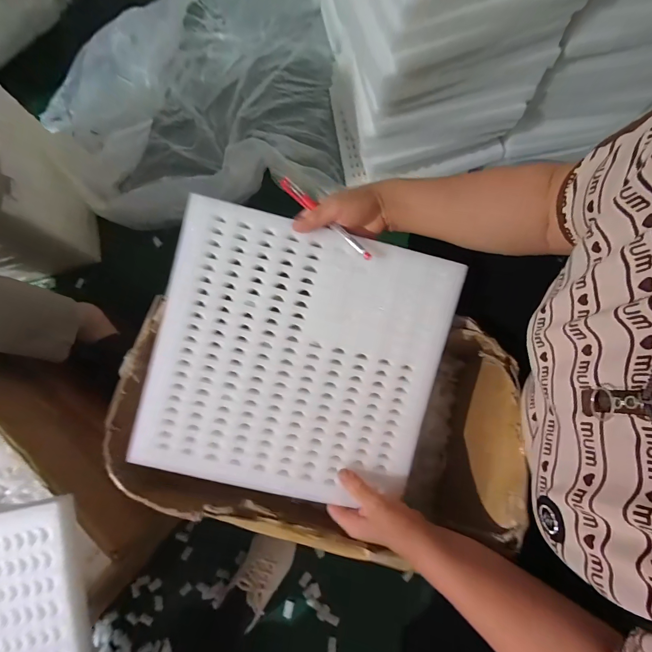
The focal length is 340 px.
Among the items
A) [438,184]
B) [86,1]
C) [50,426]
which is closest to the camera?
[438,184]

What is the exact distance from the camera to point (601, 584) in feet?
0.732

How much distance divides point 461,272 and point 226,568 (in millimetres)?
774

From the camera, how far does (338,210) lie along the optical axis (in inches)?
15.61

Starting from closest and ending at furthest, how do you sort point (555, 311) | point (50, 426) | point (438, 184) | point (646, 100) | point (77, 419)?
point (555, 311)
point (438, 184)
point (50, 426)
point (77, 419)
point (646, 100)

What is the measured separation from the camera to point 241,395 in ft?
1.398

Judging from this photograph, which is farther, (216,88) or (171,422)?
(216,88)

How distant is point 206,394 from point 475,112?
772mm

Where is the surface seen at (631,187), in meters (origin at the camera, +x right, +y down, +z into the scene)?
(0.201, -0.091, 0.226)

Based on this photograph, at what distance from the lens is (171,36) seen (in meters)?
1.072

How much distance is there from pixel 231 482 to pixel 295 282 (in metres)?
0.259

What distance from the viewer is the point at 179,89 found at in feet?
3.434

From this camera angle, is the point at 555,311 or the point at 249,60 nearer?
the point at 555,311

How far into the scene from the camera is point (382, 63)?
1.944ft

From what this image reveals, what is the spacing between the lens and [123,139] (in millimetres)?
917

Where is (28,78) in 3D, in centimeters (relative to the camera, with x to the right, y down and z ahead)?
(-99.1, -82.3, 115.7)

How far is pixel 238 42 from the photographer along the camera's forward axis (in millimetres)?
1062

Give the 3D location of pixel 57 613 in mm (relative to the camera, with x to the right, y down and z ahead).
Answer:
(-334, 358, 432)

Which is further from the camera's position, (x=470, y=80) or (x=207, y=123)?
(x=207, y=123)

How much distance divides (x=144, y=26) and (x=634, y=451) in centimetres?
145.6

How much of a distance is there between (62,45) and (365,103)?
1.219 meters

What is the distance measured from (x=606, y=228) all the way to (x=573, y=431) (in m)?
0.158

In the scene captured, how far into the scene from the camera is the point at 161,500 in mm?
424
